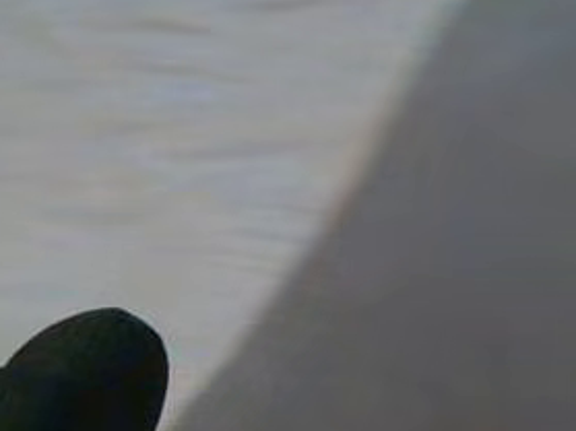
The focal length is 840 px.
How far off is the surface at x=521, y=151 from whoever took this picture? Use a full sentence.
Relative to the camera, the surface at x=521, y=151 sits at a depth of 22.1 cm.
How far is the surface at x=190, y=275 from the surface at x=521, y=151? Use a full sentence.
The distance separating the surface at x=190, y=275 and the surface at x=521, y=151 is roughly 25.5 cm.
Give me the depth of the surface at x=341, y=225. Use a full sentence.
Relative to the camera, the surface at x=341, y=225 sits at a depth of 25.2 cm.
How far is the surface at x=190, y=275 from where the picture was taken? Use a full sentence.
The depth of the surface at x=190, y=275 is 44.5 cm.
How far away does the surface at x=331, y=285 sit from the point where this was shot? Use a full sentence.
Seen from the camera, the surface at x=331, y=285 lies at a depth of 23.5 cm.
